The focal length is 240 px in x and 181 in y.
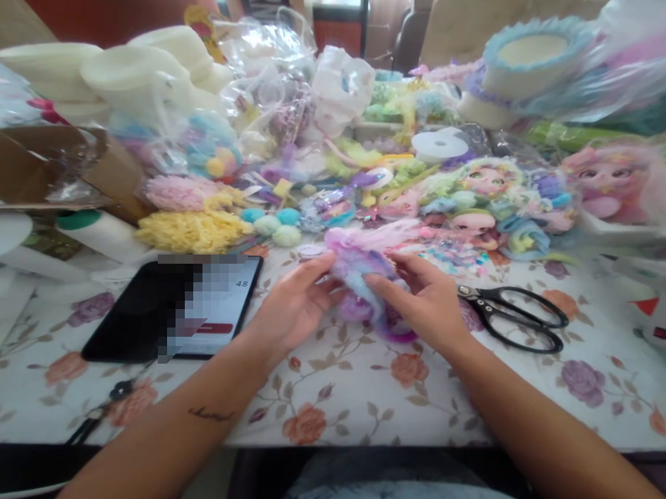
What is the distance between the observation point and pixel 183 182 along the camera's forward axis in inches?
12.36

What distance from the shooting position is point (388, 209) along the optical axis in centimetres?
35.4

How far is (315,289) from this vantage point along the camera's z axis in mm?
269

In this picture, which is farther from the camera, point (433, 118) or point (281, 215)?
point (433, 118)

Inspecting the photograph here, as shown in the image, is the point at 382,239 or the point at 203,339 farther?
the point at 203,339

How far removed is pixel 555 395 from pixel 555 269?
21.2 centimetres

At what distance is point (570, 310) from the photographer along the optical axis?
27.8 cm

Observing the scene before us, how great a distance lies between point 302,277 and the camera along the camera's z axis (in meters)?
0.21

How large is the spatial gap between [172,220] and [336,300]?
0.23 m

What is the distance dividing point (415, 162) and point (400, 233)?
24.3 centimetres

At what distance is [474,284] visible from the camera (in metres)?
0.30

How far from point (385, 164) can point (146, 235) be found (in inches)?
13.98

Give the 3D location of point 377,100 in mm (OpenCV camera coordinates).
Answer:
(101, -437, 538)

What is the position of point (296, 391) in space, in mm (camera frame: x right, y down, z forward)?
(-35, 187, 239)

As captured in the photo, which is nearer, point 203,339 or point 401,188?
point 203,339

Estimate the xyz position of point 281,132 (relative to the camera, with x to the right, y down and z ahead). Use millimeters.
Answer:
(-90, -279, 453)

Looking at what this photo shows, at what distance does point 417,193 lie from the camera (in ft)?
1.14

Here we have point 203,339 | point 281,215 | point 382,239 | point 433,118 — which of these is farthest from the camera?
point 433,118

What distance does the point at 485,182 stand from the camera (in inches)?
12.61

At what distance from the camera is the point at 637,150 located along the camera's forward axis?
0.26 metres

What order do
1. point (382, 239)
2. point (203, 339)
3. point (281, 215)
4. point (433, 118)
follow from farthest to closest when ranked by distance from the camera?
point (433, 118)
point (281, 215)
point (203, 339)
point (382, 239)

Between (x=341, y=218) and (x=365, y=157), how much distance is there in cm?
14.6

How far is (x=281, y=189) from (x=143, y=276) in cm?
23.9
